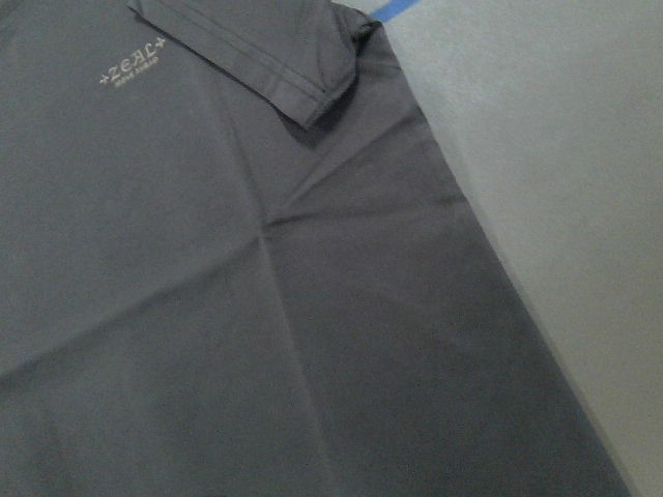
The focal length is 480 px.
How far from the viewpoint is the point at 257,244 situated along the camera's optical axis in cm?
27.1

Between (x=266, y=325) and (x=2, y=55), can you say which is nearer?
(x=266, y=325)

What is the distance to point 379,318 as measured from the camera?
24.4cm

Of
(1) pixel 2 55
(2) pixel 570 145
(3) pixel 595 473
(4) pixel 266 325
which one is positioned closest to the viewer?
(3) pixel 595 473

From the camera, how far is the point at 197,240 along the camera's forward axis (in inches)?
11.13

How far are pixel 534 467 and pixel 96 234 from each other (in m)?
0.28

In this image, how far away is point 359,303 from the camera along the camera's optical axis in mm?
248

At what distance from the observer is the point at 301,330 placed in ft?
0.84

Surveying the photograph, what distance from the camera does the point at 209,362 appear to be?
269 mm

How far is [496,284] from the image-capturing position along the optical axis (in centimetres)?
23.0

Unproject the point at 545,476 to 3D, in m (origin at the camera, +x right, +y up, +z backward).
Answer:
(0.094, -0.102, -0.212)

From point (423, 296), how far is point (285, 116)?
0.13 metres

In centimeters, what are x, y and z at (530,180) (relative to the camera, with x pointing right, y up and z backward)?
(9.6, 3.2, -23.3)

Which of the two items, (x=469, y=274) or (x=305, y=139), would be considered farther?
(x=305, y=139)

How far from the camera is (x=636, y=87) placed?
225 millimetres

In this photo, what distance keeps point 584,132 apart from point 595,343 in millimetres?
99

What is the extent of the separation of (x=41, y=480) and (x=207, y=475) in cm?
11.6

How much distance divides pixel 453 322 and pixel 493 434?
0.176 feet

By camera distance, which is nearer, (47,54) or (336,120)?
(336,120)

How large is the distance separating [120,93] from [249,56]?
94mm

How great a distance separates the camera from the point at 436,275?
0.24m

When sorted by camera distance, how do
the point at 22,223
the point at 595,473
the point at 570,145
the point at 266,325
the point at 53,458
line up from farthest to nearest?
the point at 22,223, the point at 53,458, the point at 266,325, the point at 570,145, the point at 595,473

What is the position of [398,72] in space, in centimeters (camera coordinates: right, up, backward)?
(3.6, 9.5, -26.3)
